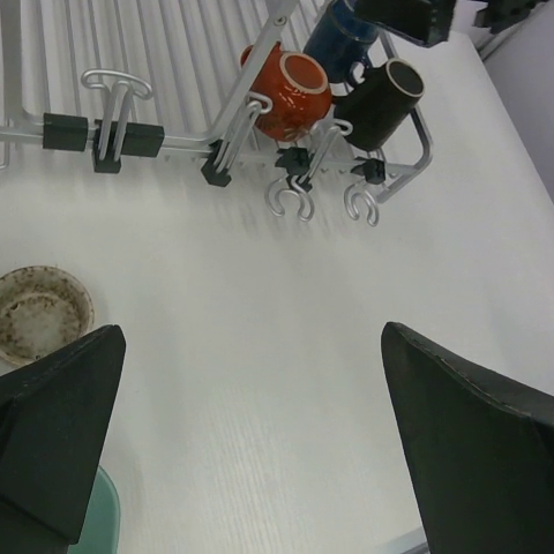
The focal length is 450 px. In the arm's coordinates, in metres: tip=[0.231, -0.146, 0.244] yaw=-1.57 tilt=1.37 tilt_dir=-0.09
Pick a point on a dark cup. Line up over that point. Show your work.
Dark cup: pixel (376, 106)
Spot straight below the gripper: (127, 431)
Gap right in the image ≈ 0.189 m
Gap up in the image ≈ 0.313 m
Image right, in the arm's axes = (cos(yaw), sin(yaw)) = (cos(-1.57), sin(-1.57)) = (0.001, -1.000)
Image up, in the arm's axes = (-sin(yaw), cos(yaw)) = (1.000, 0.001)
Move = gap right * image right + gap up * image up = 0.189 * (0.001, -1.000) + 0.313 * (1.000, 0.001) = (0.313, -0.189) m
New position = tip + move = (0.231, -0.146) + (0.313, -0.189) = (0.544, -0.335) m
Length of the move = sqrt(0.313^2 + (-0.189)^2) = 0.366 m
Lined up before moving (within 0.02 m)? 0.366 >= 0.02, so no
